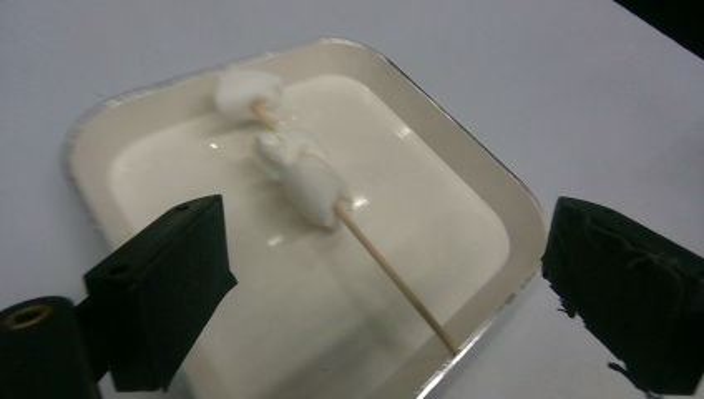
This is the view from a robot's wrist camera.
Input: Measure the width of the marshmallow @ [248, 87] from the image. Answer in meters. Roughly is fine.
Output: 0.03 meters
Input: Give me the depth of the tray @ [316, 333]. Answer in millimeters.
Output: 126 millimeters
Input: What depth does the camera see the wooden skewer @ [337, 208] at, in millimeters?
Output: 139 millimeters
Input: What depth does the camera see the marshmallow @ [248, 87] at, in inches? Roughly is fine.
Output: 6 inches
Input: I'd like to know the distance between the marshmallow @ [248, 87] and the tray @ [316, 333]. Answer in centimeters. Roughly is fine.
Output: 10 centimeters
